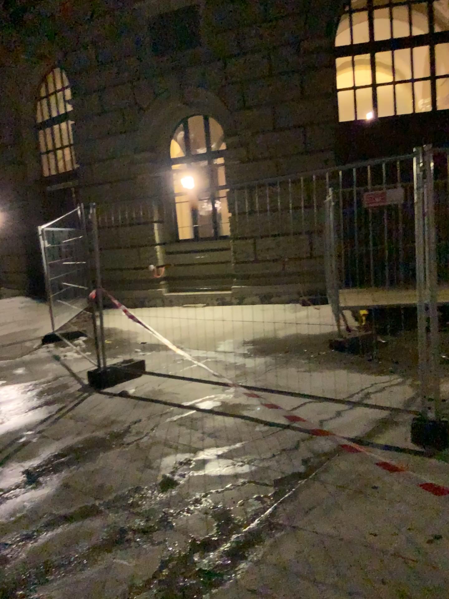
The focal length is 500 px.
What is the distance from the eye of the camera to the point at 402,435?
3273 mm

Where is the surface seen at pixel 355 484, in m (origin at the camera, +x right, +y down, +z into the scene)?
(0.75, 1.09, 2.84)

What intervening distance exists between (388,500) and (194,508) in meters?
1.04

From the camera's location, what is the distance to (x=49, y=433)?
13.2 ft

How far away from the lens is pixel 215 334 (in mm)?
4535

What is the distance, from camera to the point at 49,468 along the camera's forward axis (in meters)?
3.38

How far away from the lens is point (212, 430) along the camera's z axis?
151 inches

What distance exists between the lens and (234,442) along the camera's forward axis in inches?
141

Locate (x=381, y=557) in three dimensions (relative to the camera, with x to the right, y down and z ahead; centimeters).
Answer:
(71, 118, 223)

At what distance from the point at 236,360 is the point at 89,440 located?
4.58 feet

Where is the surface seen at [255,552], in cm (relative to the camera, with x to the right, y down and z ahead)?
(15, 122, 234)

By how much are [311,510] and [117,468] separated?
136cm

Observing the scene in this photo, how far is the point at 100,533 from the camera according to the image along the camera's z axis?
2570 millimetres

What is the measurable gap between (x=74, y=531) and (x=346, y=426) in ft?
6.47

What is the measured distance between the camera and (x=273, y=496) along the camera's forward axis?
281 centimetres

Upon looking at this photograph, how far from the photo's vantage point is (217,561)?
229 centimetres
